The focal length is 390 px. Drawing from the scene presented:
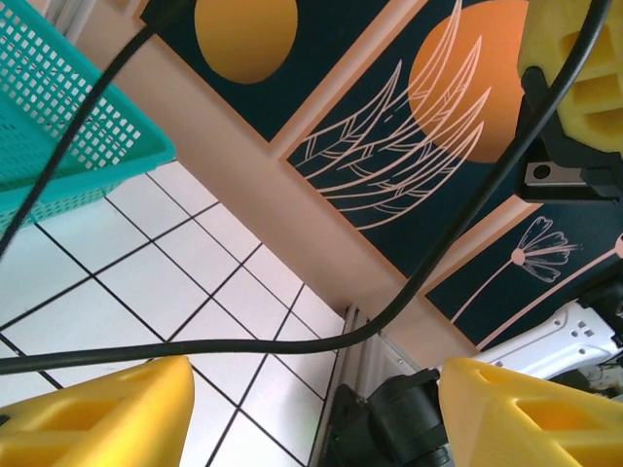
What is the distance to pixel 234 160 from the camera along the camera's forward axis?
0.700 metres

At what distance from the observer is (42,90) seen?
44.5 centimetres

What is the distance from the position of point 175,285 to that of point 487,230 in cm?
49.8

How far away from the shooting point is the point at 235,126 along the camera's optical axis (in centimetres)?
68.2

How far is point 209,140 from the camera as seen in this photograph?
0.698m

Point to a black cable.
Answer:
(292, 346)

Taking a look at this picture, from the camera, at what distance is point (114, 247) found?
0.426 meters

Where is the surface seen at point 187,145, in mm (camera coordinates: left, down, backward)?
(226, -167, -709)

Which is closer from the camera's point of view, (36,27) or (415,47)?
(36,27)

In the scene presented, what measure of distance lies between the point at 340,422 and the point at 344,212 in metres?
0.351

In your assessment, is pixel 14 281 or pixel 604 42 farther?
pixel 14 281

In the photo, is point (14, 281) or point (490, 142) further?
point (490, 142)

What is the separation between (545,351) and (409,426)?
0.164 meters

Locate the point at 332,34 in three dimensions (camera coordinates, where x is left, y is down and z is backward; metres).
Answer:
(-0.036, -0.315, -0.599)

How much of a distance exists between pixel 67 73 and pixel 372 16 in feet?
1.391

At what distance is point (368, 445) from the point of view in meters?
0.403

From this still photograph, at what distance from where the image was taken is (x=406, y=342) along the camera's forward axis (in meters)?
0.740

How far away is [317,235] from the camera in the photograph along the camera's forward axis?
28.02 inches
